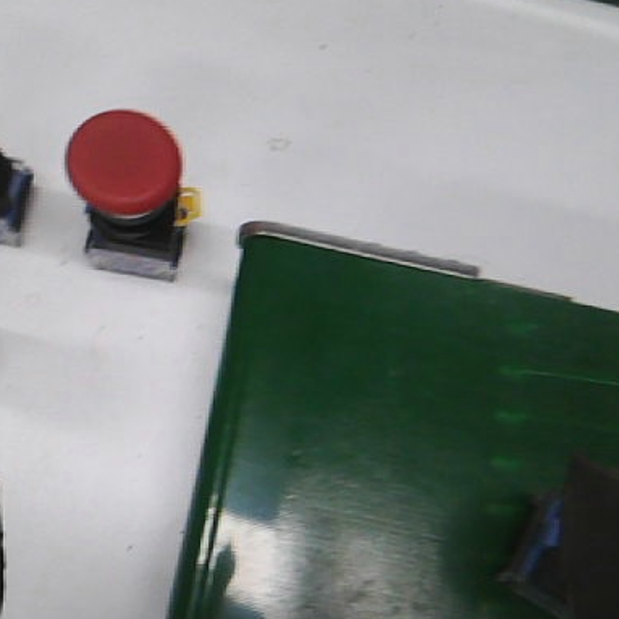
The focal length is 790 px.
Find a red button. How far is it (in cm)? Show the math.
Position in the image: (123, 155)
Edge pixels: (74, 187), (173, 138)
Apparent span = √((173 − 74)² + (187 − 138)²) = 110 px
Real span ≈ 3.6 cm
Depth = focal length × real span / apparent span = 790 × 3.6 / 110 = 25.9 cm
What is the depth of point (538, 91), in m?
0.371
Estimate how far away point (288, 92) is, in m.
0.357
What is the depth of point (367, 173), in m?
0.349
